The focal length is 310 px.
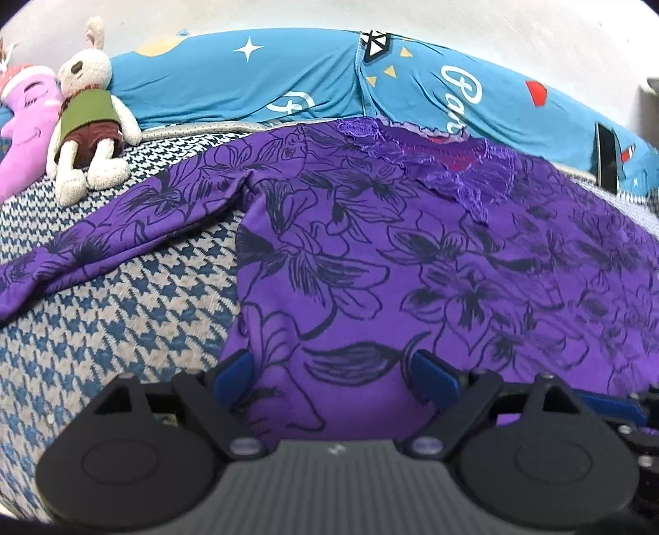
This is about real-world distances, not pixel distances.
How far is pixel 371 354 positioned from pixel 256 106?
0.432 meters

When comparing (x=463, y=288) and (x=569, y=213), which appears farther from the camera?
(x=569, y=213)

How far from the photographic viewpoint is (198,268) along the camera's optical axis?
0.691 feet

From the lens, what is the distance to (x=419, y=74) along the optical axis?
403mm

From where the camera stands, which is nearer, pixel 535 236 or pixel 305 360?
pixel 305 360

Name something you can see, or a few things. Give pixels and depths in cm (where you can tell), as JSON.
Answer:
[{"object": "plush rabbit", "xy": [87, 119]}, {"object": "pink plush", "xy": [24, 124]}, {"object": "blue-and-white houndstooth cover", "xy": [124, 329], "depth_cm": 16.0}, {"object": "lace neckline", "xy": [452, 169]}]

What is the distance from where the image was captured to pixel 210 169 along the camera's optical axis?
11.52 inches

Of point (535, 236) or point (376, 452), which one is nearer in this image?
point (376, 452)

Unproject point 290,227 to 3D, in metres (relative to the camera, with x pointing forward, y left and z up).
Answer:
(0.228, 0.034, 0.042)

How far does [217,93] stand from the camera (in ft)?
1.312

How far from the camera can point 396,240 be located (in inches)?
9.33

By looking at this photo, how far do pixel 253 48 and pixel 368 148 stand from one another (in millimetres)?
272

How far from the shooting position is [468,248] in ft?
0.788

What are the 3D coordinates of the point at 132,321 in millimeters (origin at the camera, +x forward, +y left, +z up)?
(166, 132, -24)

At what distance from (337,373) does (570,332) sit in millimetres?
179

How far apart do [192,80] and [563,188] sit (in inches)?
24.01

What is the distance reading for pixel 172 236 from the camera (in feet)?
0.702

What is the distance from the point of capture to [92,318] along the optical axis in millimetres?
163
